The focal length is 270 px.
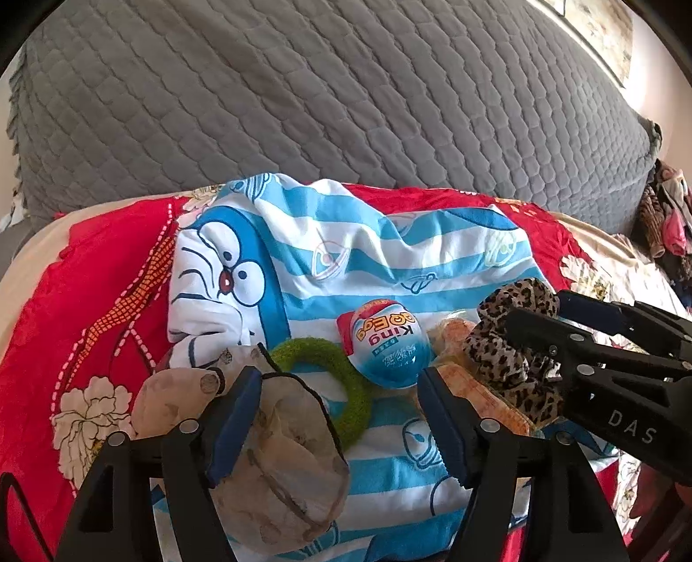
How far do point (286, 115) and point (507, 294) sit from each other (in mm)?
376

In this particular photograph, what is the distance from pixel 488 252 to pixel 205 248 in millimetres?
217

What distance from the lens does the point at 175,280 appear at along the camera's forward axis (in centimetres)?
14.4

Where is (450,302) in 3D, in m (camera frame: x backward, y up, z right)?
(-0.231, -0.018, 0.093)

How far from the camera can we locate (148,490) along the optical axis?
4.9cm

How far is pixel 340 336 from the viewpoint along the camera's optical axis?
0.600 ft

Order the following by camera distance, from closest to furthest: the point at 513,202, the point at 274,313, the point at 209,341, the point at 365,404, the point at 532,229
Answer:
the point at 209,341
the point at 365,404
the point at 274,313
the point at 532,229
the point at 513,202

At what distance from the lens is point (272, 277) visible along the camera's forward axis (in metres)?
0.199

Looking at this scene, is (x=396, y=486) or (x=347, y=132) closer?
(x=396, y=486)

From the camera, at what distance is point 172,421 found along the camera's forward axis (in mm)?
85

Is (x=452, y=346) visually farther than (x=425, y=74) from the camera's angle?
No

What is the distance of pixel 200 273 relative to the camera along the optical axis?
0.147m

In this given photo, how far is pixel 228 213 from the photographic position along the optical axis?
6.66 inches

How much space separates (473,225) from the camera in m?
0.203

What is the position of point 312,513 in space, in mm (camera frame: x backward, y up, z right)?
(-72, -83, -12)

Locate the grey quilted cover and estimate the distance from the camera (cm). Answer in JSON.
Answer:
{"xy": [347, 93], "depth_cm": 34.9}

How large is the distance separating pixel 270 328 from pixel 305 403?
0.348 feet

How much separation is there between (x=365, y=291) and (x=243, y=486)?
0.173 meters

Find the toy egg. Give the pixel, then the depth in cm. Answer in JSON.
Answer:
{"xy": [384, 345], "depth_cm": 14.9}
